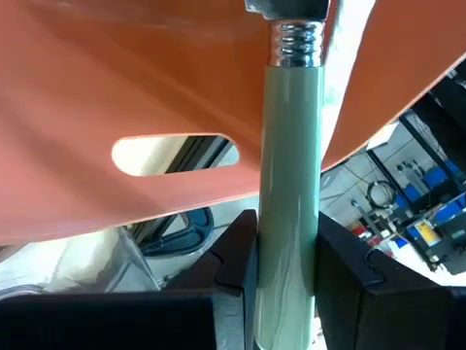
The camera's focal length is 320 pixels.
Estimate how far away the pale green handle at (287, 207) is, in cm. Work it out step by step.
Physical size ~ 1.5 cm
Opposite edges: (260, 207), (317, 209)
Size in pixels = sqrt((317 - 260)**2 + (209 - 207)**2) = 57 px
Depth = focal length * physical size / size in pixels = 320 * 1.5 / 57 = 8.4 cm
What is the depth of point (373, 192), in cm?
321.8
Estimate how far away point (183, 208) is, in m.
0.10
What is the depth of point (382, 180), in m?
3.22
